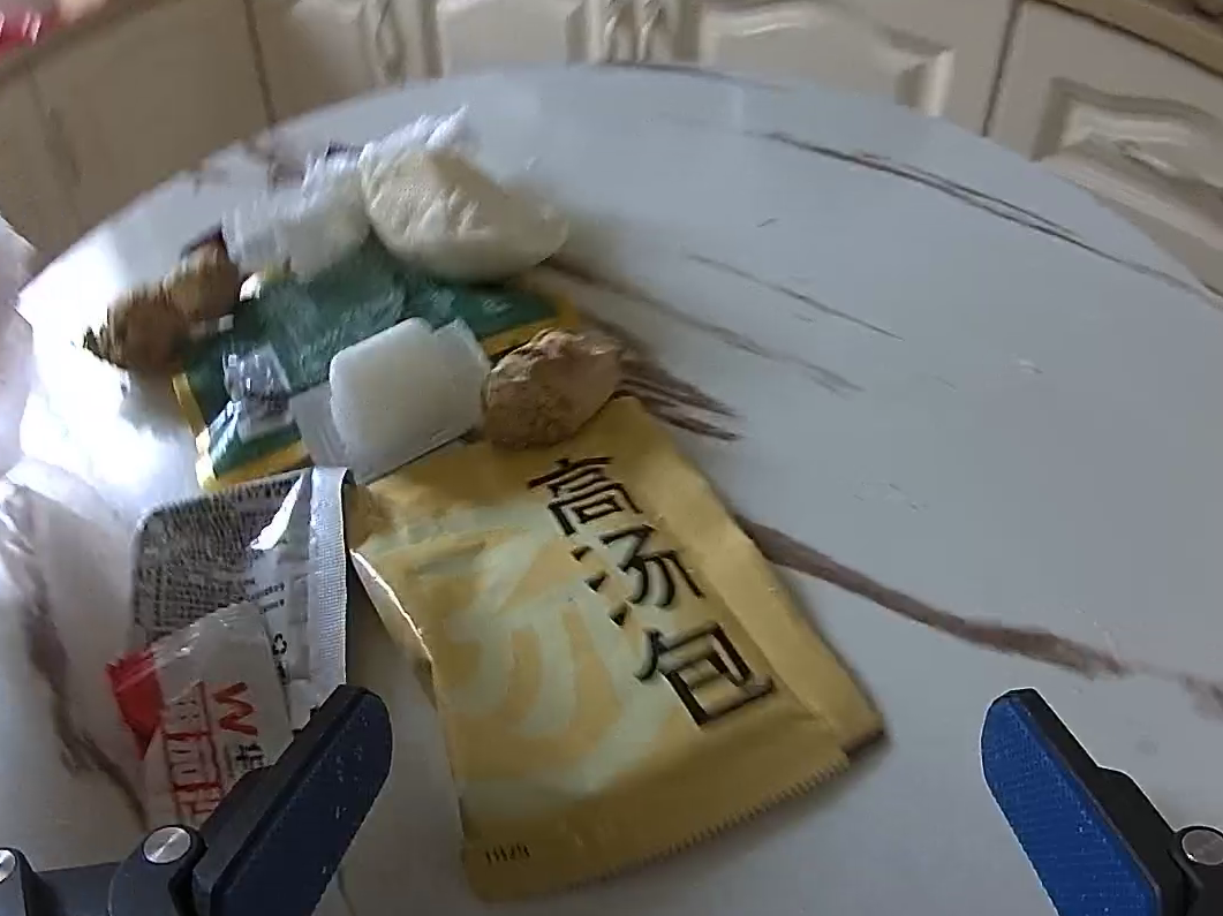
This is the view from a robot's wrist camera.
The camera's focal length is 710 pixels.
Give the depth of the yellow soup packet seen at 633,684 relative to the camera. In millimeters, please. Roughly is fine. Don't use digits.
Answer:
one hundred thirty-one millimetres
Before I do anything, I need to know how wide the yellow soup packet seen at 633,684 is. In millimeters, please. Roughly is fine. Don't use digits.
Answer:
seventy-four millimetres
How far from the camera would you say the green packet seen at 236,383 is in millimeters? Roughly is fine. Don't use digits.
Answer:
one hundred seventy-three millimetres
